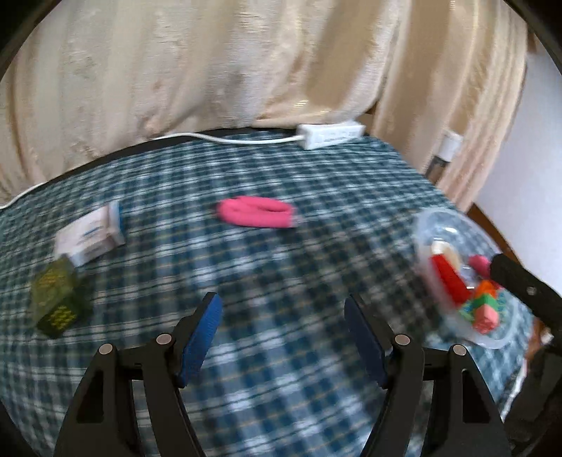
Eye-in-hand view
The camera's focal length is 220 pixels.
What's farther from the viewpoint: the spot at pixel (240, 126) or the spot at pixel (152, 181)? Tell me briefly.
The spot at pixel (240, 126) is further.
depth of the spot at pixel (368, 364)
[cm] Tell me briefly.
Around 7.4 centimeters.
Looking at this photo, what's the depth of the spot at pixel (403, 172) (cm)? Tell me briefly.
It's roughly 39.4 centimeters from the lens.
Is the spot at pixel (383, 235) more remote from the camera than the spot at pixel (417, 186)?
No.
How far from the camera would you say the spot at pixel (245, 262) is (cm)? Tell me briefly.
It's 20.5 centimeters away.
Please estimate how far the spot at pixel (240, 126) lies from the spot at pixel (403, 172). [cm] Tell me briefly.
My estimate is 35.1 centimeters.
